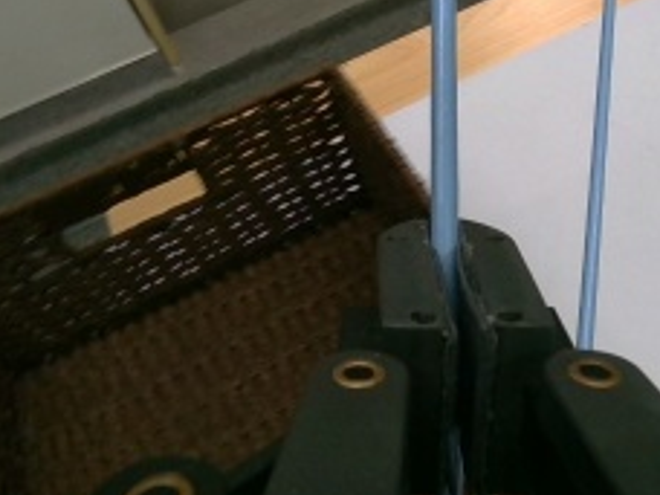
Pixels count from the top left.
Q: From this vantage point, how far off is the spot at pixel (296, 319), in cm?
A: Roughly 38.5 cm.
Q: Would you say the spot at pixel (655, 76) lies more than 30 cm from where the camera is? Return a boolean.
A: true
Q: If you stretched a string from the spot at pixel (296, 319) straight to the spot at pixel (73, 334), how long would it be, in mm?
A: Looks like 143 mm.
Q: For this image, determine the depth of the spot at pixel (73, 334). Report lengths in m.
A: 0.407 m or so.
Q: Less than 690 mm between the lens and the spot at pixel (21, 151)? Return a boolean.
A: false
